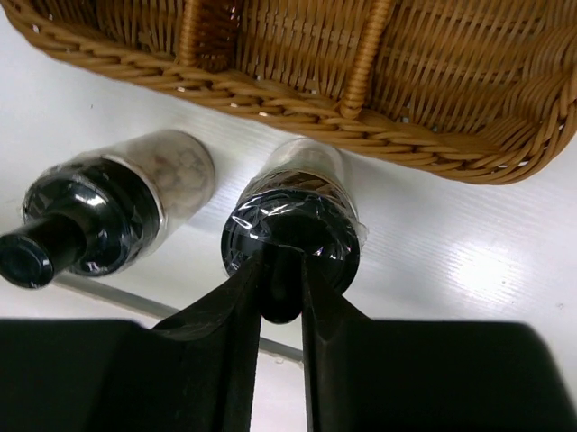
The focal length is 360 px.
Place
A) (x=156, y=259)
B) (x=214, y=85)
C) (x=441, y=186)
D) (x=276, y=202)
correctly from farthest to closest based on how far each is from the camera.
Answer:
1. (x=156, y=259)
2. (x=441, y=186)
3. (x=214, y=85)
4. (x=276, y=202)

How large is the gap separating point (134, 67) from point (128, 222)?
0.269 ft

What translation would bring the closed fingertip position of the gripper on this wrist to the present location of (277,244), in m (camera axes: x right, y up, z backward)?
(-0.002, 0.006, -0.001)

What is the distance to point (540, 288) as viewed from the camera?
0.260 meters

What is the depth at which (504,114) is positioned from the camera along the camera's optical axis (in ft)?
0.675

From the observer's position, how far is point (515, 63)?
0.656 ft

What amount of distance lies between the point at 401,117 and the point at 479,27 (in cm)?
6.4

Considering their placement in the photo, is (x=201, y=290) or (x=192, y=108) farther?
(x=201, y=290)

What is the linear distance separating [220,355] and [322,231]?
9.0 cm

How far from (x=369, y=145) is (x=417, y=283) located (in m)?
0.140

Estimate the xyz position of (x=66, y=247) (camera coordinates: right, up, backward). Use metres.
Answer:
(-0.094, -0.014, -0.143)

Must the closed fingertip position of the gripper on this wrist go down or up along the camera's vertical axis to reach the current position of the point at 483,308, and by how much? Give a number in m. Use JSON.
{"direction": "down", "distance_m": 0.055}

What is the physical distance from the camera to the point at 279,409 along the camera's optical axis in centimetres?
33.3

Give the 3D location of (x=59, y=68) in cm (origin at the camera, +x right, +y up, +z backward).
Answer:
(-16.6, 10.2, -24.5)

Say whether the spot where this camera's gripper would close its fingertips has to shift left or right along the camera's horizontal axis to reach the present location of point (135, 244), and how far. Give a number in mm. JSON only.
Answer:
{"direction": "left", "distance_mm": 71}

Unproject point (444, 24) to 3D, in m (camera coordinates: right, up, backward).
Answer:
(0.085, 0.108, -0.201)

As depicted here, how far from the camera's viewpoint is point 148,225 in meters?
0.173

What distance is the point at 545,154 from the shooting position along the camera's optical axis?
168 mm

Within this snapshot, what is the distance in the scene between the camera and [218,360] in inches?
2.49

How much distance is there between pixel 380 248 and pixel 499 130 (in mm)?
112

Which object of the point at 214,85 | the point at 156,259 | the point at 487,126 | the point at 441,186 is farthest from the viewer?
the point at 156,259

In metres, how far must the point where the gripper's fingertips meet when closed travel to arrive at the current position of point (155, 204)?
0.074

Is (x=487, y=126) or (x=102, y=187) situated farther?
(x=487, y=126)

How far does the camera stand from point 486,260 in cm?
25.8

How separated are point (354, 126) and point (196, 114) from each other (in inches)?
4.83

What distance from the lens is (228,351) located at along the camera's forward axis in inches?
2.83

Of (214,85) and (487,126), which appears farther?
(487,126)
